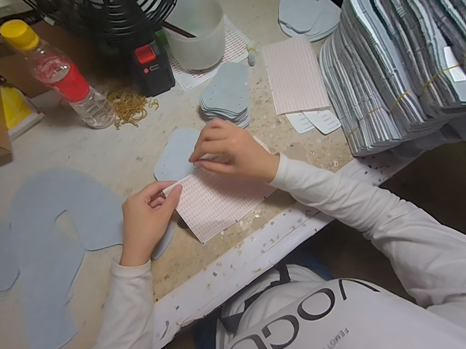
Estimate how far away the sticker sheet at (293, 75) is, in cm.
45.3
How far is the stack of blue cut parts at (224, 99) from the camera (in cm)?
41.8
